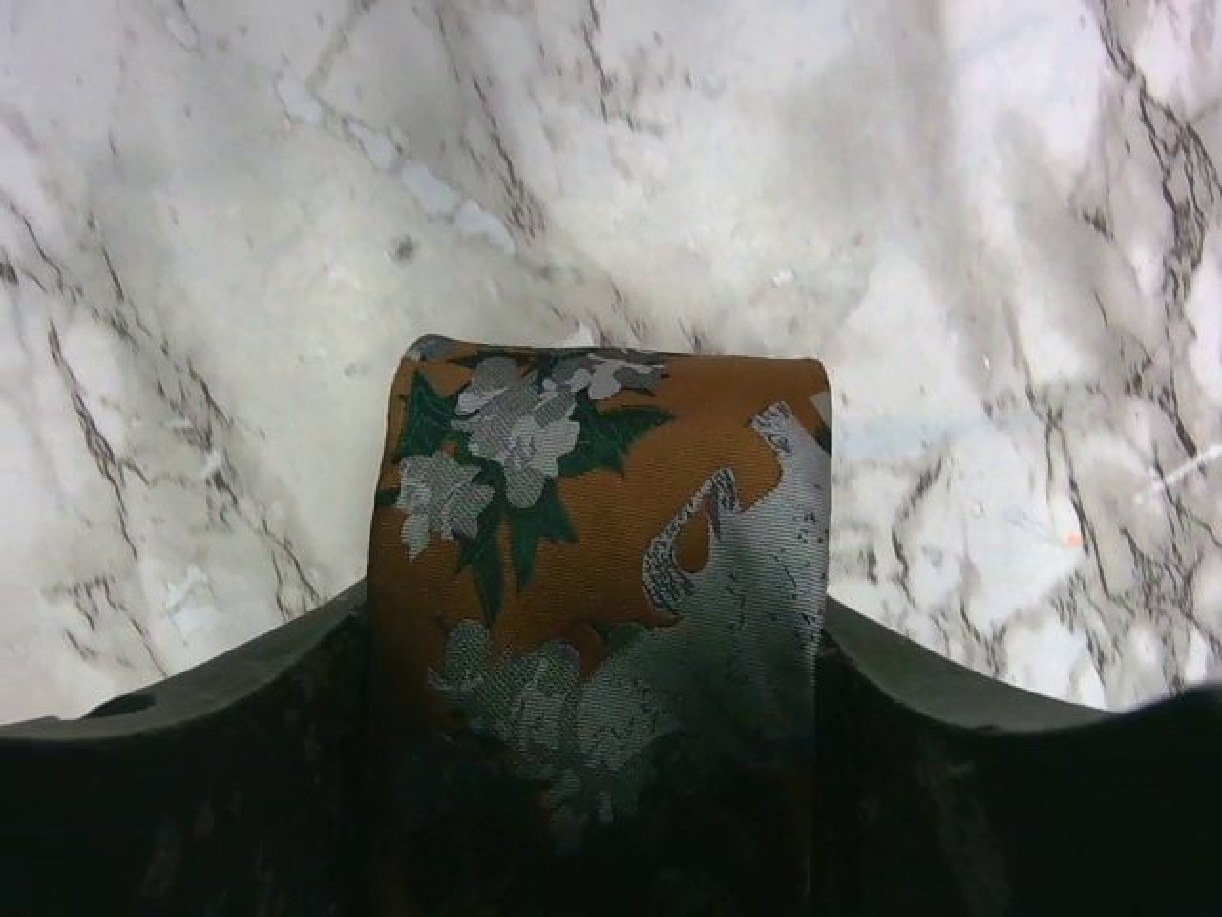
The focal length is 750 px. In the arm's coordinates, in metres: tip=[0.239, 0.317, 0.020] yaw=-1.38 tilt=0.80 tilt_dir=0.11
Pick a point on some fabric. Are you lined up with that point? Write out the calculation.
Fabric: at (600, 539)
Spot straight below the gripper: (587, 561)
Gap right in the picture ≈ 0.001 m
Gap up in the picture ≈ 0.013 m
Picture right, in the arm's axes = (cos(yaw), sin(yaw)) = (cos(-1.38), sin(-1.38)) = (0.190, -0.982)
Picture up, in the arm's axes = (-sin(yaw), cos(yaw)) = (0.982, 0.190)
Move = gap right * picture right + gap up * picture up = 0.001 * (0.190, -0.982) + 0.013 * (0.982, 0.190) = (0.013, 0.001) m
Target = tip + move = (0.239, 0.317) + (0.013, 0.001) = (0.252, 0.318) m
Distance to move = sqrt(0.013^2 + 0.001^2) = 0.013 m
Lined up (within 0.02 m)? 0.013 < 0.02, so yes
